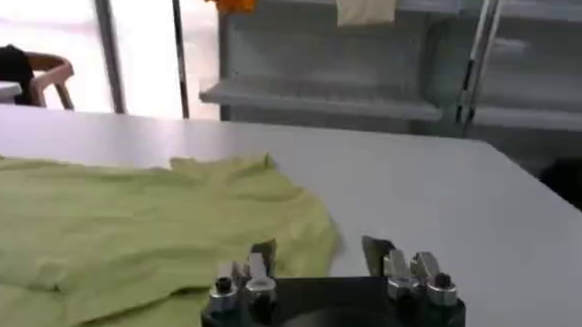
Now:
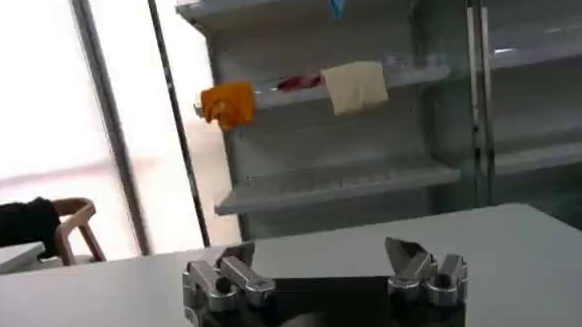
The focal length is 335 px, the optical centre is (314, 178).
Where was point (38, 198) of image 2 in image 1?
[10, 46]
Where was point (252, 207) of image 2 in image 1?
[236, 101]
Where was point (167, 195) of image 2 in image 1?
[151, 75]
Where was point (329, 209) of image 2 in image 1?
[310, 123]
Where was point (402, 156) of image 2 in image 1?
[392, 87]
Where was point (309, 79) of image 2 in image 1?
out of view
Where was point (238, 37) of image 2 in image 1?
out of view
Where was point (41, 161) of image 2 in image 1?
[12, 4]
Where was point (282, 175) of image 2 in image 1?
[271, 79]
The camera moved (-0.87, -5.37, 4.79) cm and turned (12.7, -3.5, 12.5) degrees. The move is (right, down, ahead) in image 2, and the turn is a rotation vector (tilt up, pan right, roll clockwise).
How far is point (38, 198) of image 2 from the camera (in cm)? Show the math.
Match in image 1: (10, 46)
Lens distortion: small
Without the rotation = (10, 46) rotated by (-12.7, 3.5, -12.5) degrees = (44, 189)
Parallax in y = 189 - 198 = -9 px, too small to triangulate
Estimated depth ≈ 172.0 cm
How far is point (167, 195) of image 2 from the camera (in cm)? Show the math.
Match in image 1: (151, 75)
Lens distortion: small
Without the rotation = (151, 75) rotated by (-12.7, 3.5, -12.5) degrees = (171, 186)
Parallax in y = 186 - 195 = -9 px, too small to triangulate
Estimated depth ≈ 186.9 cm
